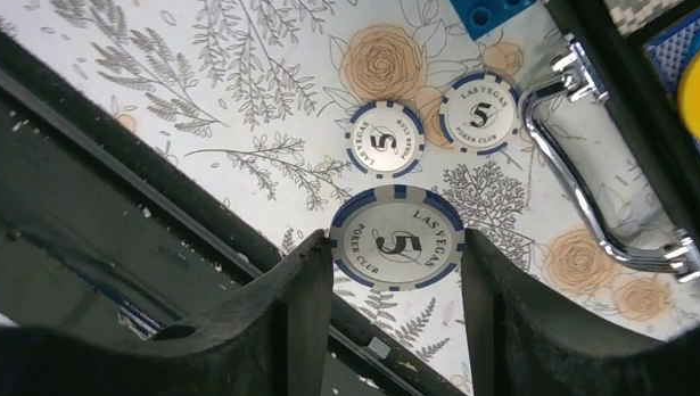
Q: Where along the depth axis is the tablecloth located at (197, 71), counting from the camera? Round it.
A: 25 centimetres
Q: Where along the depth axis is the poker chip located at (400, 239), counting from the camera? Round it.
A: 14 centimetres
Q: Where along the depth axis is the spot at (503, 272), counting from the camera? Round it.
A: 10 centimetres
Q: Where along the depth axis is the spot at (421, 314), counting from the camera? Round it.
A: 28 centimetres
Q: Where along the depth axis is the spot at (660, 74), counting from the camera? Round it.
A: 19 centimetres
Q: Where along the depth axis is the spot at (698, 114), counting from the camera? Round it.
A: 18 centimetres
